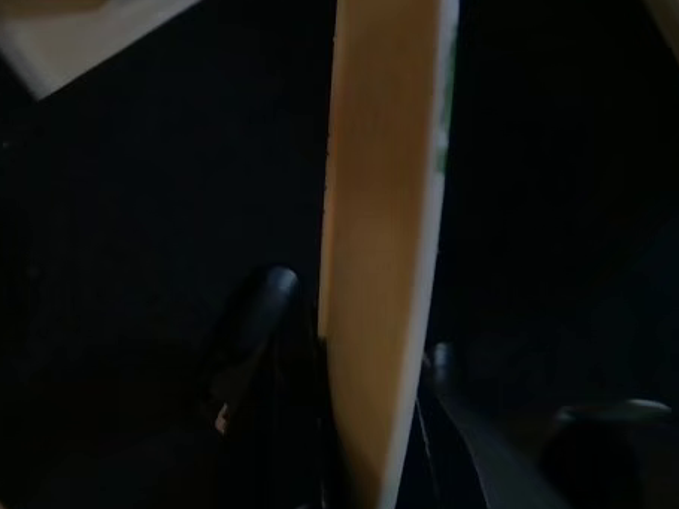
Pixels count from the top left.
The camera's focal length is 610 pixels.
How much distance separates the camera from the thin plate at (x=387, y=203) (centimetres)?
6.6

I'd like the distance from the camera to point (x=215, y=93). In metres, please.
0.598

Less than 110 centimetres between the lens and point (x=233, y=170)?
yes

